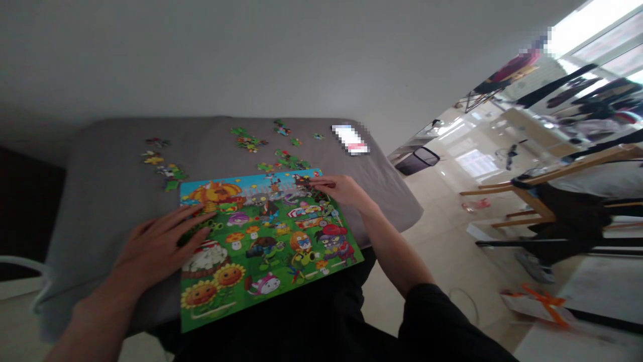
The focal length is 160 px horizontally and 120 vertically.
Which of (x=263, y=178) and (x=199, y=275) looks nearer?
(x=199, y=275)

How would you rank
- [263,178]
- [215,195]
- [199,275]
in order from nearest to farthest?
[199,275]
[215,195]
[263,178]

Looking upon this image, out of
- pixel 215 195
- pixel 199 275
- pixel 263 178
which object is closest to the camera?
pixel 199 275

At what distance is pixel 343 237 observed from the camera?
0.343 metres

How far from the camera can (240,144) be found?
40.2 centimetres

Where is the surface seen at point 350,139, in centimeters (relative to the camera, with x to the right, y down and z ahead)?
(8.0, -18.2, 52.2)

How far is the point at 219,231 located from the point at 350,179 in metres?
0.272

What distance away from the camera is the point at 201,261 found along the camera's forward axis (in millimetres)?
257

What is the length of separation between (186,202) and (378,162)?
1.613 feet

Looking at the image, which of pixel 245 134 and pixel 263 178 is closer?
pixel 263 178

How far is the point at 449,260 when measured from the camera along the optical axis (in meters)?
1.109

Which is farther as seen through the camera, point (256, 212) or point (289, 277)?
point (256, 212)

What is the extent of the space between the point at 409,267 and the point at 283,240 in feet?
0.775

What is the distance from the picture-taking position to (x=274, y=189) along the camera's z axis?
363 mm

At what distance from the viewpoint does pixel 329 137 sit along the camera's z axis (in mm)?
509

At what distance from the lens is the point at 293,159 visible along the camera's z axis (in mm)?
425

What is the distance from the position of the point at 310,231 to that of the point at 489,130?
4.166 meters

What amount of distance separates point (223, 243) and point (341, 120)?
56.2 centimetres

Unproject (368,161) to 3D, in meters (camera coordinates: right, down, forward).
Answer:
(0.129, -0.084, 0.497)

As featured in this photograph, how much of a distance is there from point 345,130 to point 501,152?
9.730ft

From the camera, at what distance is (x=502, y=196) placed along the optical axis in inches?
66.54

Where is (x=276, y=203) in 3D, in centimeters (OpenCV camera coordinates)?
(-10.6, 6.2, 34.8)

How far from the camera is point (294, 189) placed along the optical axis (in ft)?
1.235
